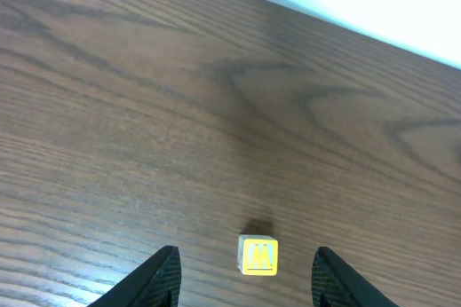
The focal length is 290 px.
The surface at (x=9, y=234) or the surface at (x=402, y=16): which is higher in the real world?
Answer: the surface at (x=402, y=16)
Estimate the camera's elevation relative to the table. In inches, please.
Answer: around 11.0 inches
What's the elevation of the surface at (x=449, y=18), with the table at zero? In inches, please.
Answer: around 1.7 inches
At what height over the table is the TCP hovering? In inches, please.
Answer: around 7.2 inches
